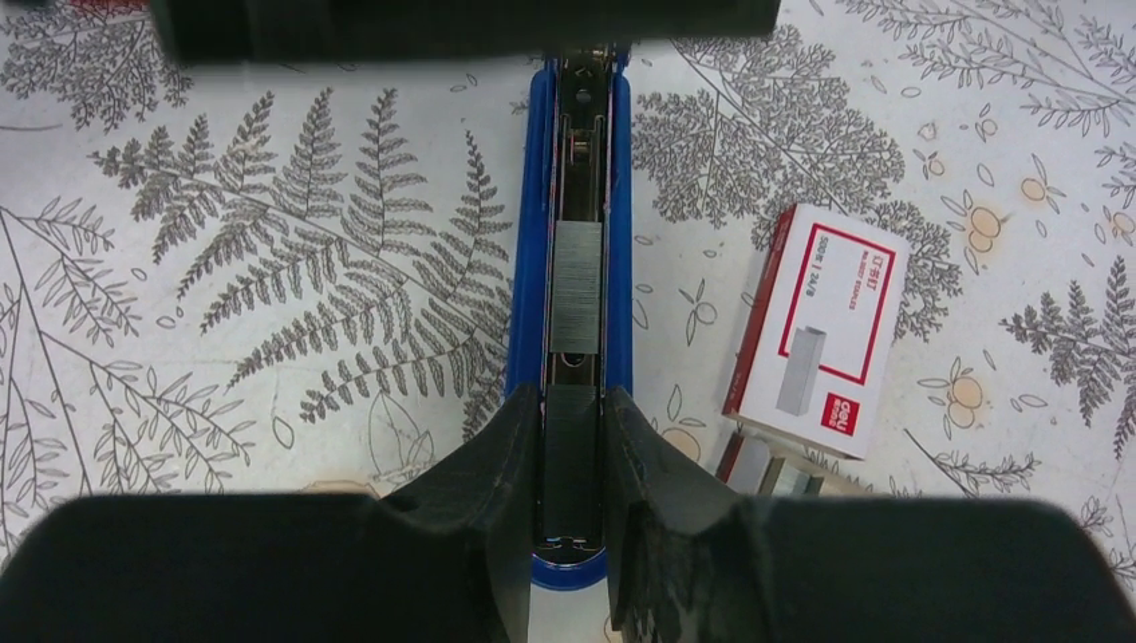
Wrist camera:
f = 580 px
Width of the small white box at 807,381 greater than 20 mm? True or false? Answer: true
